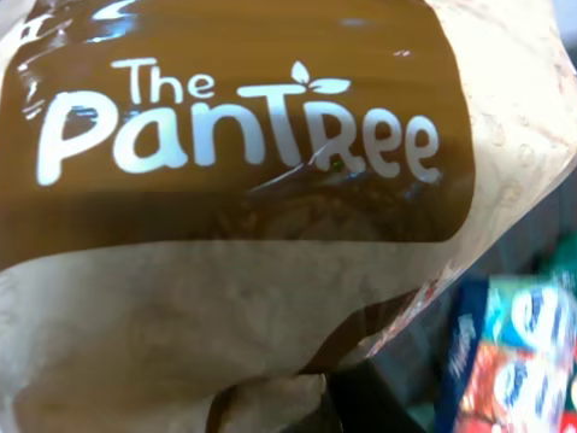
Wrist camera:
Can you tell if the point at x=522, y=343 is more than 6 inches away from the camera? Write 1 for yes and 0 for no. -> 1
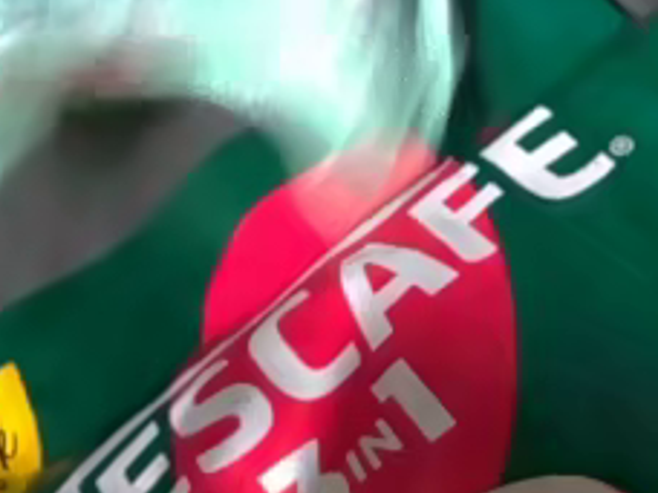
Can you tell if the point at x=425, y=240 is more than 3 inches away from the camera? Write 1 for yes and 0 for no. -> 1
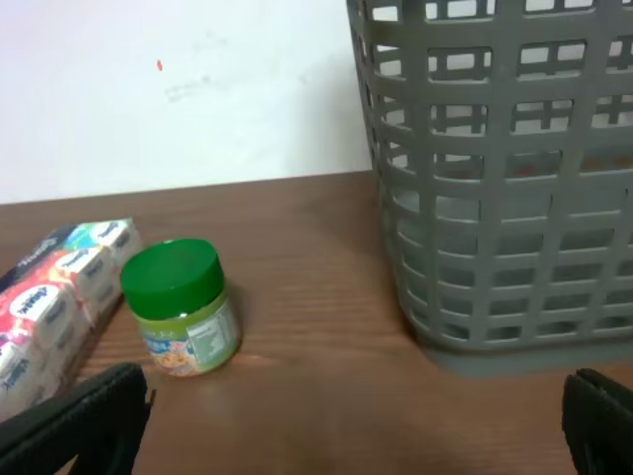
Can you tell if the point at x=145, y=223 is more than 47 inches away from the camera? Write 1 for yes and 0 for no. -> 0
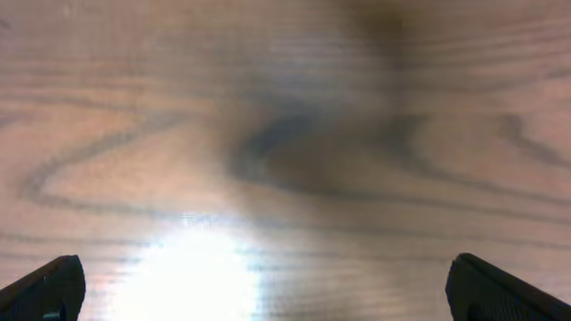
Can you tell if the point at x=506, y=42 is more than 19 inches away from the camera? Write 1 for yes and 0 for no. -> 0
